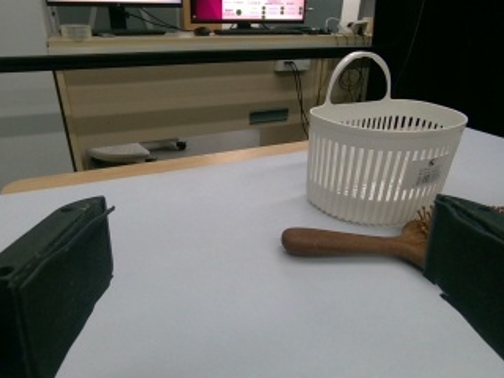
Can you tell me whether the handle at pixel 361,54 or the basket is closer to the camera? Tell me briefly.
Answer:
The basket is in front.
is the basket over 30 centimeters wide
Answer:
No.
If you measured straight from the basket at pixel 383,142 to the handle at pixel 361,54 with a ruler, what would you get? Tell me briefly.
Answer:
Roughly 12.3 centimeters in a straight line.
